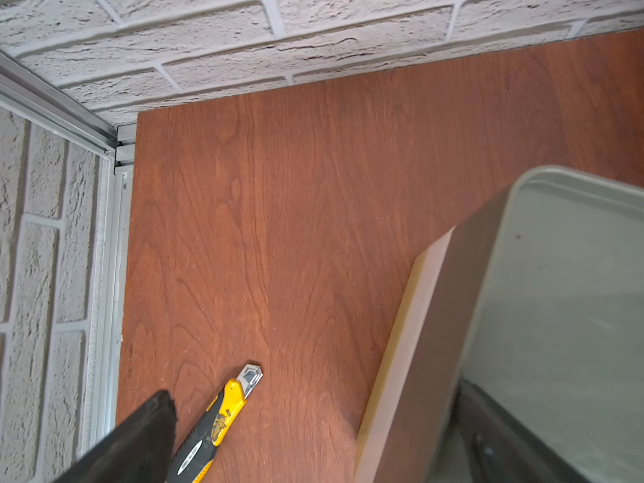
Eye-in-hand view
Query: alignment move for the yellow-black utility knife near (219, 418)?
Result: left: 4.0 inches, down: 8.2 inches
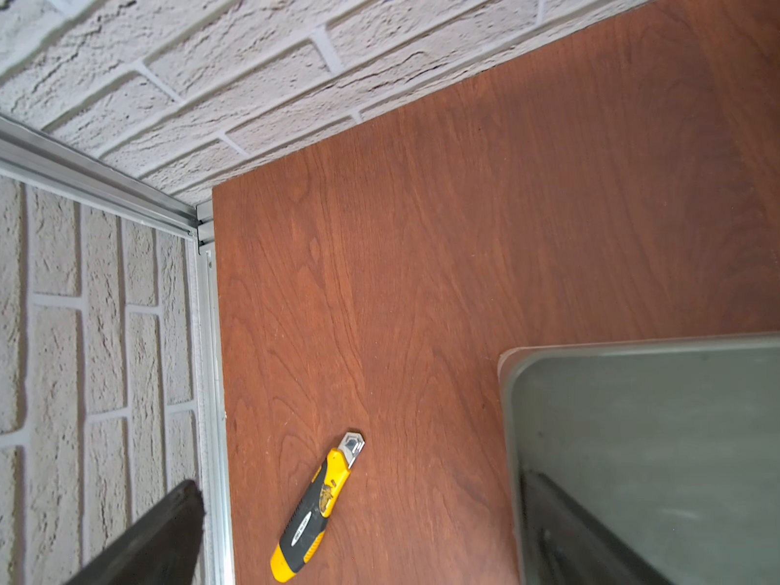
Query: alignment move for the yellow-black utility knife near (316, 511)?
Result: left: 1.9 inches, down: 9.3 inches
